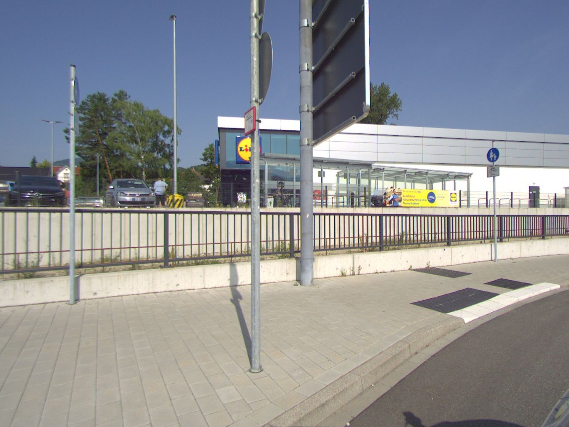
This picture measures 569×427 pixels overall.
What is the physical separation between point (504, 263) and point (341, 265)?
4.96 m

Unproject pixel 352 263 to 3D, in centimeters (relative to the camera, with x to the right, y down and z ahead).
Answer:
(151, 106, 772)

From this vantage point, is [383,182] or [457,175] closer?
[457,175]

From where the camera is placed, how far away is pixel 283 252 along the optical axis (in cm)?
708

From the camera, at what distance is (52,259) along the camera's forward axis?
12.9 meters

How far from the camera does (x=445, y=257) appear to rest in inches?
358

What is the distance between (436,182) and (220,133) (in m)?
18.6

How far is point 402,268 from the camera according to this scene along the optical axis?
8.38 meters

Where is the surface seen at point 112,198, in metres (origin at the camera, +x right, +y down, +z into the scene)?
(-6.61, -0.58, 13.94)

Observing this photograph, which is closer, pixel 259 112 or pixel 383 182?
pixel 259 112

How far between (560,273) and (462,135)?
25.5 meters

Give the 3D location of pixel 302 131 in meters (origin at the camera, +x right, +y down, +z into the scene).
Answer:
(0.34, -1.48, 6.61)

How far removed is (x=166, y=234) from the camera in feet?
19.8

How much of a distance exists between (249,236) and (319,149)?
1400cm

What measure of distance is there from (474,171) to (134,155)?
60.4m

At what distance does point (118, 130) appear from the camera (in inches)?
2777

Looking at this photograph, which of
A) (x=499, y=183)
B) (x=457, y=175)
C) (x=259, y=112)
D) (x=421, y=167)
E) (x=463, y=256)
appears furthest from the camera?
(x=499, y=183)

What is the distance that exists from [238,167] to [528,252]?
2043 centimetres

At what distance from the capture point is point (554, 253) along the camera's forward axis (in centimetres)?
1147

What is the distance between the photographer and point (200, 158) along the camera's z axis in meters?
78.9

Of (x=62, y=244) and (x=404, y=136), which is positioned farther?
(x=404, y=136)

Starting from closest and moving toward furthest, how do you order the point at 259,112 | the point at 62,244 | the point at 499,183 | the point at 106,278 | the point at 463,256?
the point at 259,112, the point at 463,256, the point at 106,278, the point at 62,244, the point at 499,183

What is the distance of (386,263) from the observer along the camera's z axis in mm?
8169
